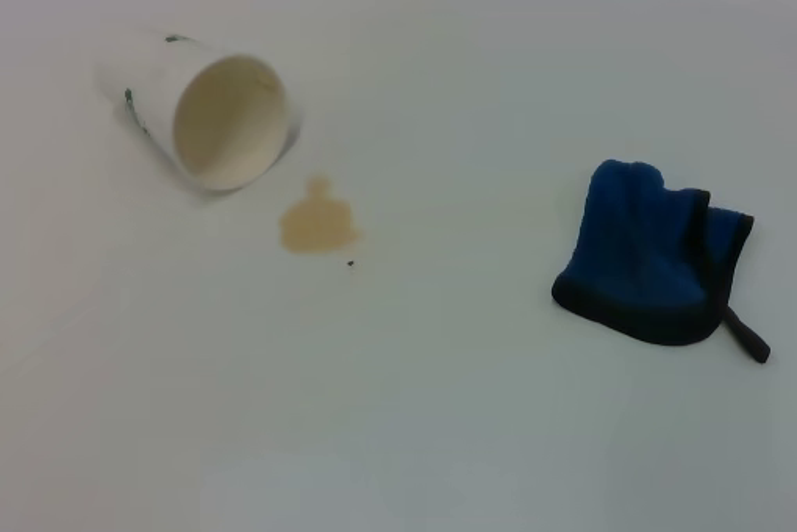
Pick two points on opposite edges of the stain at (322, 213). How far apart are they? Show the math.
Real size: about 4.5 cm
Edge pixels: (282, 228), (347, 205)
Size in the image = sqrt((347 - 282)^2 + (228 - 205)^2) = 69 px
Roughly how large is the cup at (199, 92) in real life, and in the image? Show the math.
Real size: about 12.9 cm
Edge pixels: (141, 31), (270, 165)
Size in the image = sqrt((270 - 141)^2 + (165 - 31)^2) = 186 px
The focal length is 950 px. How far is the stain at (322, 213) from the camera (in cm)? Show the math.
Depth = focal length * real size / size in the image = 950 * 4.5 / 69 = 62.0 cm
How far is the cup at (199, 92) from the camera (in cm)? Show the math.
Depth = focal length * real size / size in the image = 950 * 12.9 / 186 = 65.9 cm
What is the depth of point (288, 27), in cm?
72.6
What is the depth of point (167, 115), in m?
0.590
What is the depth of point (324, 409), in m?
0.546
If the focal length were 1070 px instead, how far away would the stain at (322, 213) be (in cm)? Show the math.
Depth = focal length * real size / size in the image = 1070 * 4.5 / 69 = 69.8 cm
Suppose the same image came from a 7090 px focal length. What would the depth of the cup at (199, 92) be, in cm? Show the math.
Depth = focal length * real size / size in the image = 7090 * 12.9 / 186 = 491.7 cm
